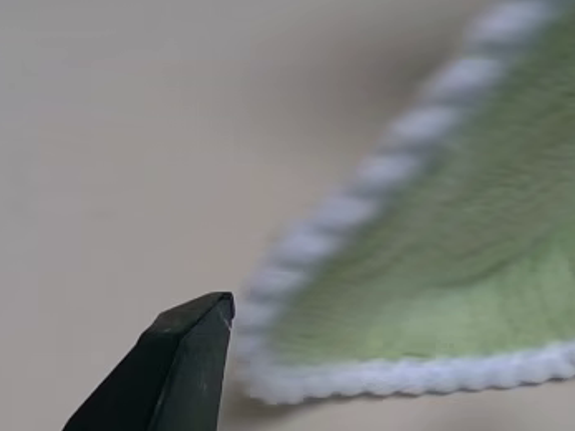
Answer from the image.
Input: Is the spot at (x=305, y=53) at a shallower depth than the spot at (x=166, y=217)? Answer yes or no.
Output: no
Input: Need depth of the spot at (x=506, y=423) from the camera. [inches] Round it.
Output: 7 inches
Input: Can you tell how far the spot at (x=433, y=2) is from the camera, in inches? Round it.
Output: 15 inches
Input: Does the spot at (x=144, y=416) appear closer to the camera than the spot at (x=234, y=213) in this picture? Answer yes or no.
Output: yes
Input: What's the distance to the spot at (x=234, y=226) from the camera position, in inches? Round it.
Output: 9 inches
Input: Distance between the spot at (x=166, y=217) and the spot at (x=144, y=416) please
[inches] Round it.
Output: 7 inches
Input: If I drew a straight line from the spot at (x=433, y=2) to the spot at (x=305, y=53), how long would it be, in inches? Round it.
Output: 4 inches
